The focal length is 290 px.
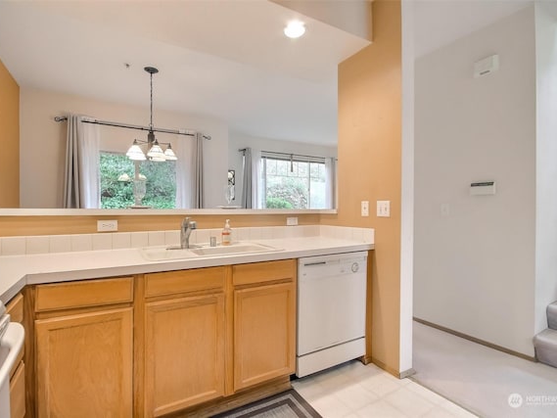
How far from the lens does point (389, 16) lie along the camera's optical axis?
2.08 m

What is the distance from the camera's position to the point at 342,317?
6.67ft

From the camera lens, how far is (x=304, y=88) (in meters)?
3.73

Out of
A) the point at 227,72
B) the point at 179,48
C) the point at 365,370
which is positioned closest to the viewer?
the point at 365,370

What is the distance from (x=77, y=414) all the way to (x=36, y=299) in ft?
1.81

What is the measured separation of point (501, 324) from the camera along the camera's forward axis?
2.42 meters

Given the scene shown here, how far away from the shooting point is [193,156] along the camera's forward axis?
15.8 ft

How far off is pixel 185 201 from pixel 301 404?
12.2ft

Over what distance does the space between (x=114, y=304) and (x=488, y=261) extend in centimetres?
279

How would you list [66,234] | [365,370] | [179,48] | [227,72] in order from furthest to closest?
1. [227,72]
2. [179,48]
3. [365,370]
4. [66,234]

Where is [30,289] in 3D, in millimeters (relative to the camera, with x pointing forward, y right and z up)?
(1174, -1034, -335)

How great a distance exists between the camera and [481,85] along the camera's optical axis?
256 centimetres

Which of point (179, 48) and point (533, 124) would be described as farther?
point (179, 48)

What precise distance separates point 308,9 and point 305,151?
5.06 meters

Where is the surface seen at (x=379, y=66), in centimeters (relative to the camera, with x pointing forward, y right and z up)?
(215, 73, 104)

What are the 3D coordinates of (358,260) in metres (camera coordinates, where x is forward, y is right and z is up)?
(2.10, 0.57, -0.37)

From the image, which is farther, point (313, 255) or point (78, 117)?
point (78, 117)

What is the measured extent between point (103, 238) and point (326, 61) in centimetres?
217

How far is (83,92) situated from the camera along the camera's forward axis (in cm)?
372

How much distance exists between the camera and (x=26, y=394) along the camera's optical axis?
1.16m

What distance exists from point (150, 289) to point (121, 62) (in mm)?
2640

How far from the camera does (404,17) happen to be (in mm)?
2026

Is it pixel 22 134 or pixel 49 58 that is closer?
pixel 49 58
